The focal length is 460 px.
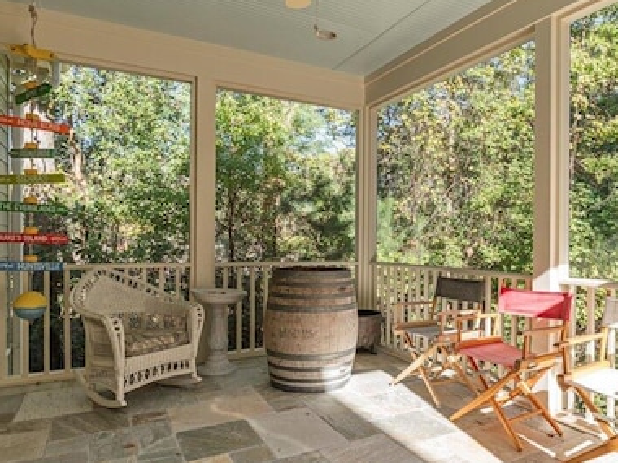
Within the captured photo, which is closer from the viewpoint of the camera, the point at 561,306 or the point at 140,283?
the point at 561,306

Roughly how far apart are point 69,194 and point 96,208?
361 millimetres

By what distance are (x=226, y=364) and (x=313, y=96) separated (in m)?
2.64

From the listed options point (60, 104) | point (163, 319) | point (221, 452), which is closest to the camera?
point (221, 452)

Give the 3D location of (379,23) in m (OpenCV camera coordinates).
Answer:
(0.58, -1.65, 3.60)

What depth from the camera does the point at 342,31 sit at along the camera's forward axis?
377 centimetres

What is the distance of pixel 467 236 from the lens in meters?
6.31

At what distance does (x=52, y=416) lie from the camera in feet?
10.3

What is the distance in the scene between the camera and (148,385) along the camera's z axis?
364cm

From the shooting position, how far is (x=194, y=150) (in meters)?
4.16

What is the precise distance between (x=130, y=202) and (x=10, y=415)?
391 cm

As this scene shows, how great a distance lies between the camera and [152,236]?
6.68m

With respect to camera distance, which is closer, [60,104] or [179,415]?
[179,415]

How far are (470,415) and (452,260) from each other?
3.88m

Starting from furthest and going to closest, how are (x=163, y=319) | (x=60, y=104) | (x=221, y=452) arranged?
(x=60, y=104) > (x=163, y=319) > (x=221, y=452)

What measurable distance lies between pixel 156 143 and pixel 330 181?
99.6 inches

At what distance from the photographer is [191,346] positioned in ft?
11.4

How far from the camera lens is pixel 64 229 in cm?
639

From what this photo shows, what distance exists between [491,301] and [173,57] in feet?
10.8

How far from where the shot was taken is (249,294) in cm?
478

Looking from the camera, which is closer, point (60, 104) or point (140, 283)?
point (140, 283)

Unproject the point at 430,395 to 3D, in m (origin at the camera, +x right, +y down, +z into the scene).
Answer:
(0.86, 1.15, 3.10)

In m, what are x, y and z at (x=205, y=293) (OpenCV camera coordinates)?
(-0.78, 0.49, 3.81)
